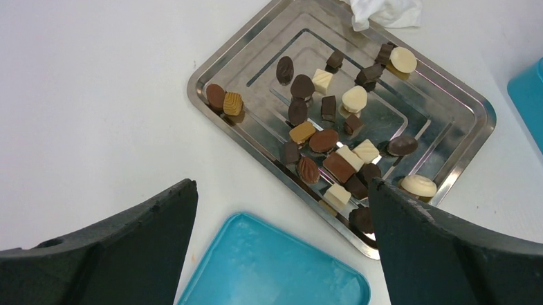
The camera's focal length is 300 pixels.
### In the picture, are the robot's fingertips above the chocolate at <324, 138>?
No.

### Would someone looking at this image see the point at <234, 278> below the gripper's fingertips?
Yes.

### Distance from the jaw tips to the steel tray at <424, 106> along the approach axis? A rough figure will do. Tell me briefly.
21 centimetres in the pointing direction.

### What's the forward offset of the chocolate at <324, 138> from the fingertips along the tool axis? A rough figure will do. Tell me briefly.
Estimated 16 centimetres.

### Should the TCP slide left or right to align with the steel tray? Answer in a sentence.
Pretty sure it's right.

